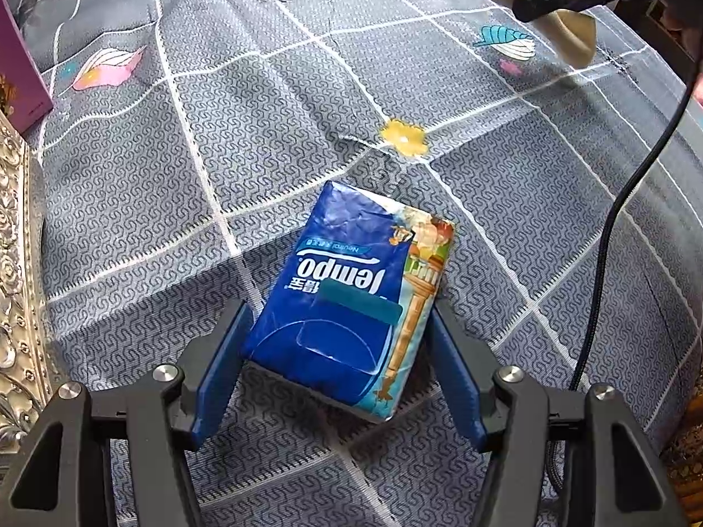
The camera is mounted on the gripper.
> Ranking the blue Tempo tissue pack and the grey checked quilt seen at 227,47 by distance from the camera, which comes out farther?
the grey checked quilt
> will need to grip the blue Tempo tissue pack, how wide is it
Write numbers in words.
five centimetres
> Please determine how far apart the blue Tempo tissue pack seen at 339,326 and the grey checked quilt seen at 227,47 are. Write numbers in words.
twenty centimetres
